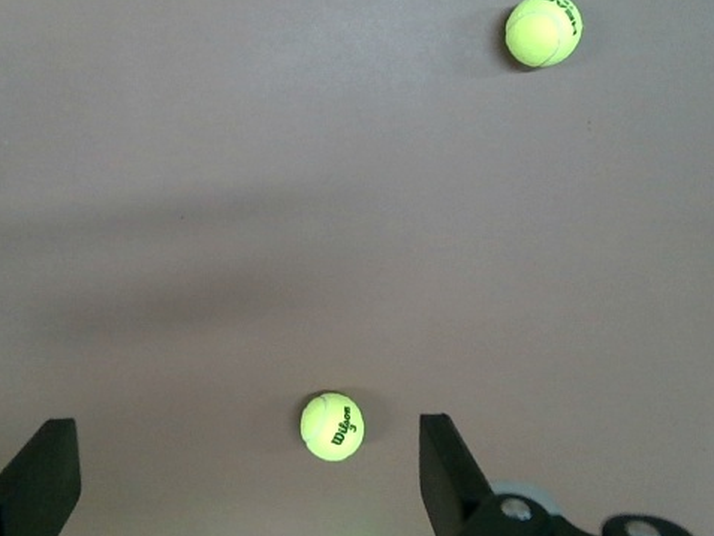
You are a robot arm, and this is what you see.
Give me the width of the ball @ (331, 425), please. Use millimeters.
68 mm
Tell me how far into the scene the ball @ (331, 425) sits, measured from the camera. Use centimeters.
60.0 cm
